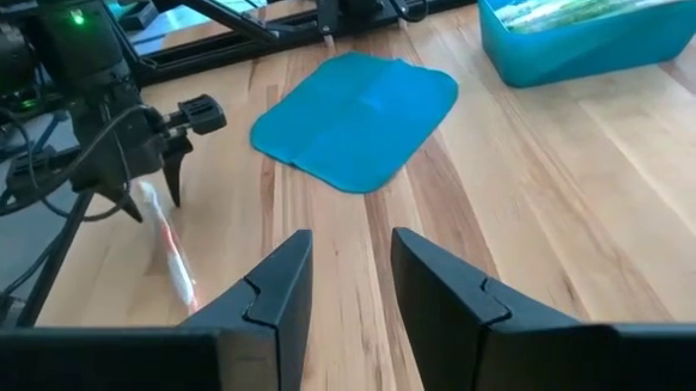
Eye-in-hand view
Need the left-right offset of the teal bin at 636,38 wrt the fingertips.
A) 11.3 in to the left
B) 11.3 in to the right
B
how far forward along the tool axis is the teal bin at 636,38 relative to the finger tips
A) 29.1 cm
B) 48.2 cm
A
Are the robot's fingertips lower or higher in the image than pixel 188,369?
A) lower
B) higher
B
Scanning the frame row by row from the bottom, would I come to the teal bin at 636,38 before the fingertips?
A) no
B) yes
A
